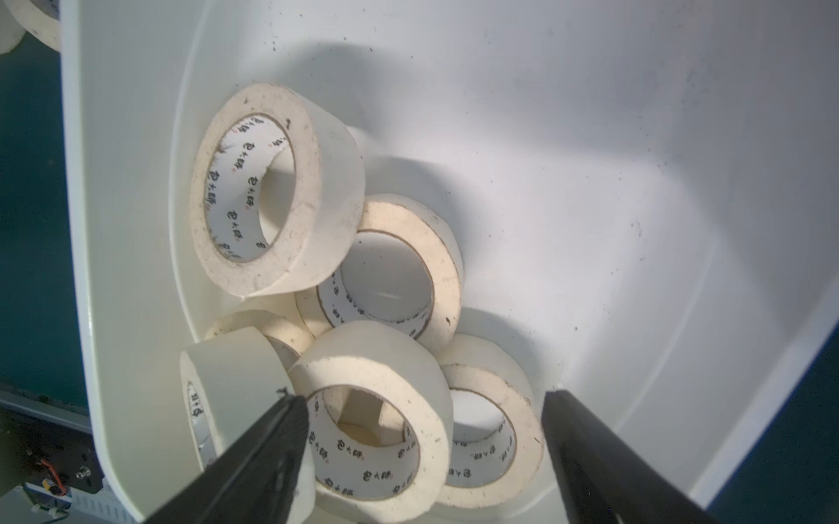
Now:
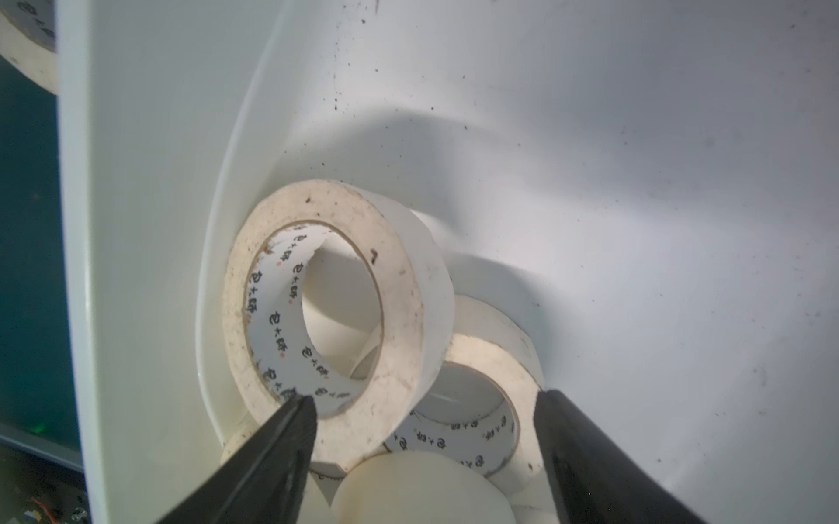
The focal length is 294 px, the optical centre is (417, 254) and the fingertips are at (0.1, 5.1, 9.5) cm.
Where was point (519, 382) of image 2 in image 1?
[425, 238]
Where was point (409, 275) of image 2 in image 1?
[312, 128]
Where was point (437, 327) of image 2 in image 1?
[340, 175]
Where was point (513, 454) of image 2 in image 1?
[432, 312]
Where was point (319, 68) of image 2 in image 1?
[258, 18]
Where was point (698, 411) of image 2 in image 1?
[593, 270]
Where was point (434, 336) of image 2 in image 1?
[336, 179]
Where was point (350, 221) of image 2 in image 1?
[273, 106]
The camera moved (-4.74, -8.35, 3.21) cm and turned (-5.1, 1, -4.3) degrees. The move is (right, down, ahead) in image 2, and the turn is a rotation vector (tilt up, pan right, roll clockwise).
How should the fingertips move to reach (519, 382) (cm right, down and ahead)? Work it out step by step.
In image 1: (425, 238)
Lens distortion: small
Without the rotation = (425, 238) rotated by (5.1, -1, 4.3) degrees = (422, 212)
Shift in y = 212 - 382 = -170 px
Pixels from centre = 212 - 254 = -42 px
Depth = (focal length * move down - pixels from centre * move ahead) / shift = (294 * (-8.35) - (-42) * 3.21) / (-170) = (-2454.9 - (-134.82)) / (-170) = -2320.08 / (-170) = 13.6 cm
Right of the camera: about 4.7 cm
Down from the camera: about 5.6 cm
From the fingertips = (right, down, depth) - fingertips = (4.7, 5.6, 13.6) - (0.1, 5.1, 9.5) = (4.6, 0.5, 4.1) cm
If I closed now, would that point be between the fingertips? no
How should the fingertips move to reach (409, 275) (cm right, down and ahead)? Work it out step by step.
In image 1: (312, 128)
Lens distortion: small, but non-square pixels can throw off triangulation
Depth by eye: about 10.8 cm
Right of the camera = (x - centre x) * depth / focal length = (409 - 417) * 10.8 / 294 = -0.3 cm
Down from the camera = (y - centre y) * depth / focal length = (275 - 254) * 10.8 / 294 = 0.8 cm
From the fingertips = (right, down, depth) - fingertips = (-0.3, 0.8, 10.8) - (0.1, 5.1, 9.5) = (-0.4, -4.3, 1.3) cm
If I closed now, would that point be between the fingertips? no
